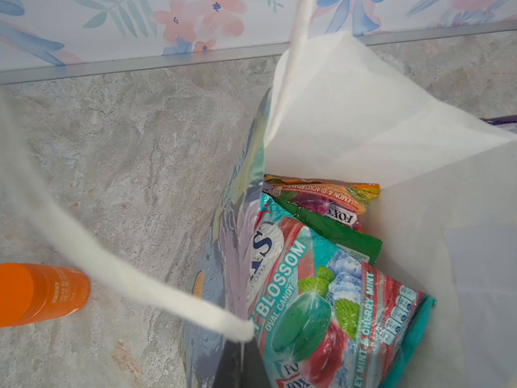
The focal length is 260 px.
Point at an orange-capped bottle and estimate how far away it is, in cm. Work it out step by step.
Location: (19, 294)
Endpoints: (25, 264), (32, 322)
Apparent span = √((32 - 25)² + (322 - 264)²) = 58 px
Real span ≈ 5.2 cm
Distance = focal length · real span / apparent span = 260 · 5.2 / 58 = 23.3 cm
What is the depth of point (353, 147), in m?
0.21
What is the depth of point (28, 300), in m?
0.22
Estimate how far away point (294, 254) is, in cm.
20.7
